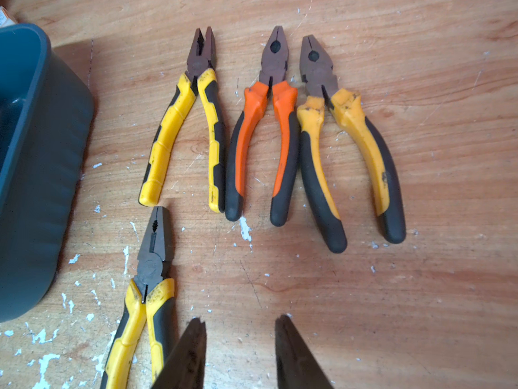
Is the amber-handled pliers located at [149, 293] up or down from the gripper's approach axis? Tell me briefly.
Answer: It's down.
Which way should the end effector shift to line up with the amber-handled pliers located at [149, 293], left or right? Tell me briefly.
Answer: Left, that's it.
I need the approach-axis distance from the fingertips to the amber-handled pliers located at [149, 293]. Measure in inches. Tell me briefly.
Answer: Around 2.1 inches forward.
